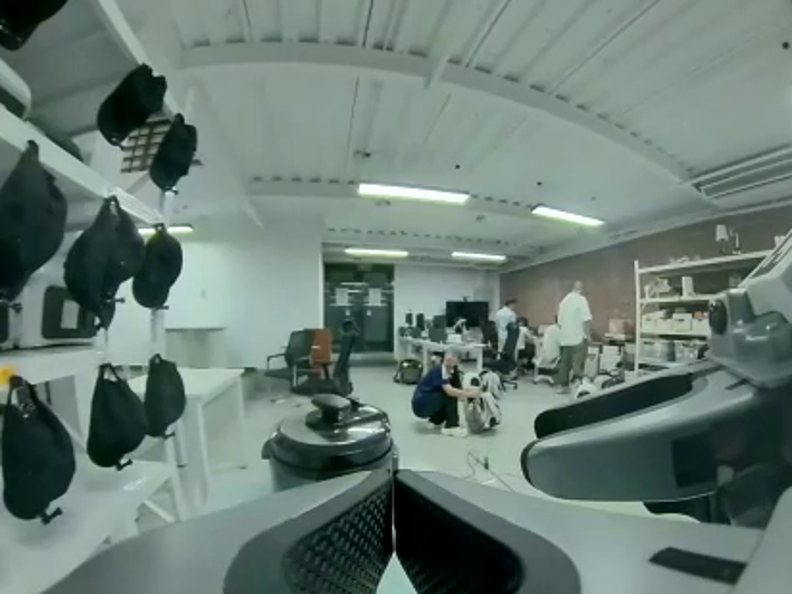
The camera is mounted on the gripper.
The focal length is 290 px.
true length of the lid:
22.2 centimeters
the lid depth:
54.5 centimeters
